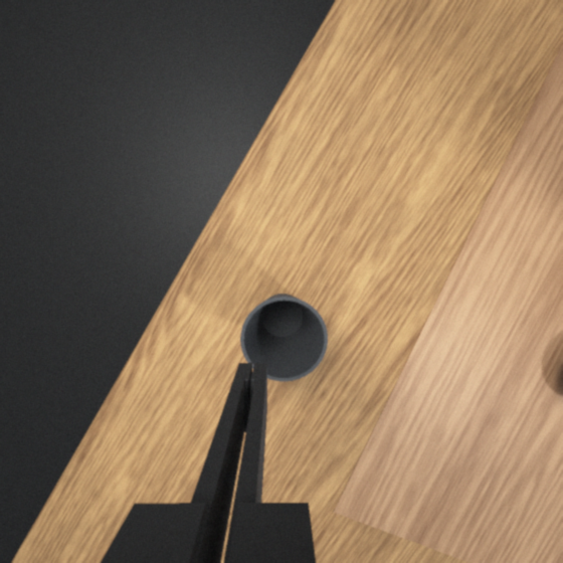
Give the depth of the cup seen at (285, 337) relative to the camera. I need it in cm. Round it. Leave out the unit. 33
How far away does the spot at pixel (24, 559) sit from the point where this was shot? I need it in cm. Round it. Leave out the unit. 36
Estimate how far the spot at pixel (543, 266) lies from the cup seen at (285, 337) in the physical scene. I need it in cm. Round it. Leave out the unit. 29
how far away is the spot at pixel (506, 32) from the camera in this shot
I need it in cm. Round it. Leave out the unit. 30
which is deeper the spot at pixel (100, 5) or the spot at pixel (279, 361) spot at pixel (100, 5)
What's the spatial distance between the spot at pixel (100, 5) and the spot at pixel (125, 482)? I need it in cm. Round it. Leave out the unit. 141
